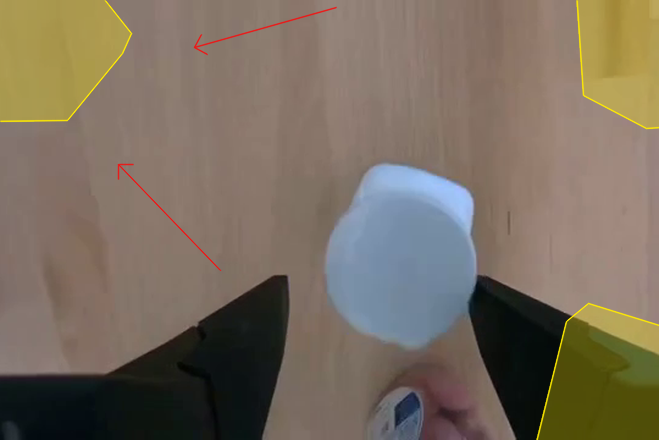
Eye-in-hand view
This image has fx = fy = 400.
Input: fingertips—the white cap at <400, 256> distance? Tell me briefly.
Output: The distance from the fingertips to the white cap at <400, 256> is 0.011 metres.
